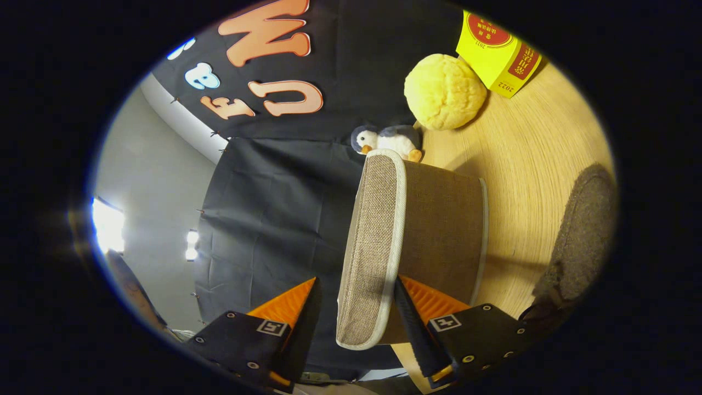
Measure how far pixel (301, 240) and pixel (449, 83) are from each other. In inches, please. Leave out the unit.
38.2
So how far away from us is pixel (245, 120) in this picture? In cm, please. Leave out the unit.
80.6
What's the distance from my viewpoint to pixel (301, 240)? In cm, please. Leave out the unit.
93.1
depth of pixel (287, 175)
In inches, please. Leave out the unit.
40.2
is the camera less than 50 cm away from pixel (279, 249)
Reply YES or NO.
NO
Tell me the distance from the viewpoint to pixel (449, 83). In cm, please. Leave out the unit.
16.6
